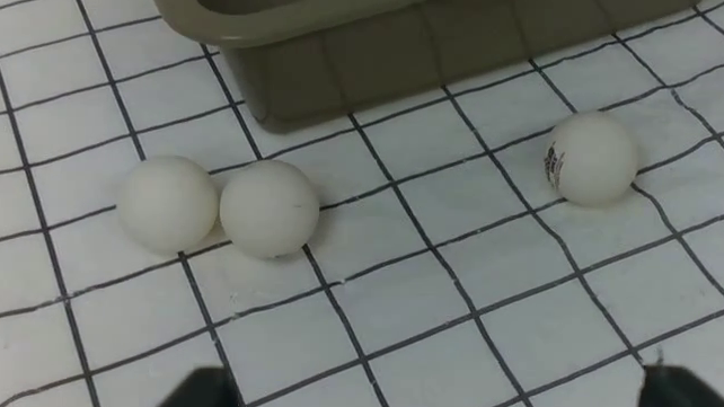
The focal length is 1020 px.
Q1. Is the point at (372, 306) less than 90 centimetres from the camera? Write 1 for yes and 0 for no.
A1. 1

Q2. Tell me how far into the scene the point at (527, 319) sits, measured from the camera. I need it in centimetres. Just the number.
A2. 40.7

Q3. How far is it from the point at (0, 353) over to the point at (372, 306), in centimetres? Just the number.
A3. 14.5

